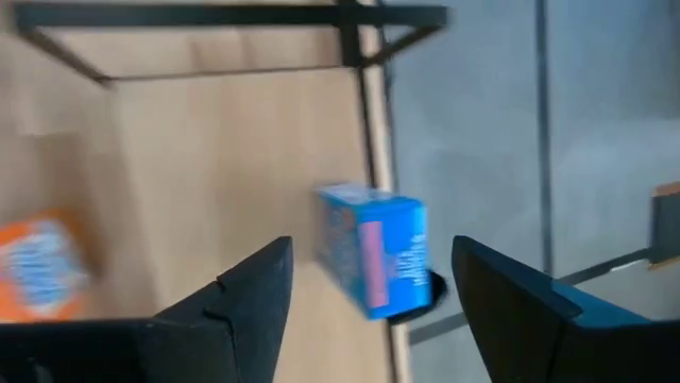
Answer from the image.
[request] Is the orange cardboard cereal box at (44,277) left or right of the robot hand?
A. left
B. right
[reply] A
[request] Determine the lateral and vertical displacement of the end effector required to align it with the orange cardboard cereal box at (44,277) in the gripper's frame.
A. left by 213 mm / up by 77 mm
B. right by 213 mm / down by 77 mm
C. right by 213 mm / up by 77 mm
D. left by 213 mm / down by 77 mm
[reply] D
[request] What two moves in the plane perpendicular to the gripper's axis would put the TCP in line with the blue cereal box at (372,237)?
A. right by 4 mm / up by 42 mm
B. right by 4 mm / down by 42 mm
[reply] B
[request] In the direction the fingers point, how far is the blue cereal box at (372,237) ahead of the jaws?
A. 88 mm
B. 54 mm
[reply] A
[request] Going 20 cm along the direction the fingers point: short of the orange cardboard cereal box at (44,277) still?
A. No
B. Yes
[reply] A
